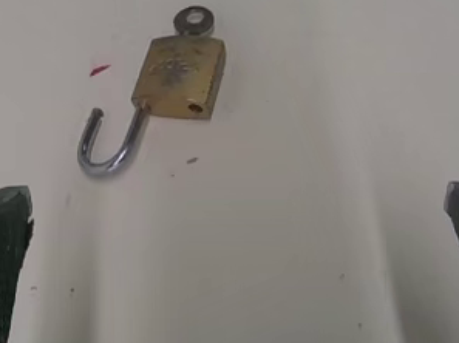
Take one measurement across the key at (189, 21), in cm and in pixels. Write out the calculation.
Real span ~ 1.3 cm
Edges: (173, 21), (214, 21)
Apparent span = 214 - 173 = 41 px
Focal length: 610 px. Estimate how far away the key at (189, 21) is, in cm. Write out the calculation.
Distance from the camera = focal length * real span / apparent span = 610 * 1.3 / 41 = 19.3 cm
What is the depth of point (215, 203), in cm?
16.0
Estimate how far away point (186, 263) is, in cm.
15.4
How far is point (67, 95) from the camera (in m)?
0.19
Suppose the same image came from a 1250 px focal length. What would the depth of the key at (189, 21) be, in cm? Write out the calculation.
Distance from the camera = focal length * real span / apparent span = 1250 * 1.3 / 41 = 39.6 cm
